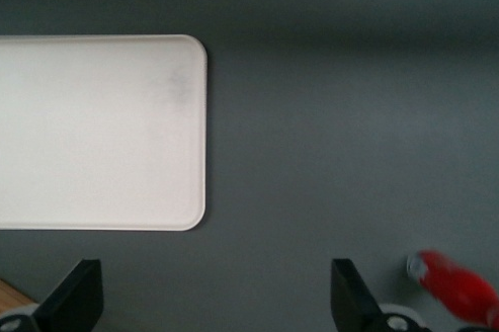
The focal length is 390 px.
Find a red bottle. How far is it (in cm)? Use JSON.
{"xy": [465, 292], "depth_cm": 41.1}
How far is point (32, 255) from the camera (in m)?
0.545
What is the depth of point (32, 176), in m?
0.548
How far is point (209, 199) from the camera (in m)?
0.543
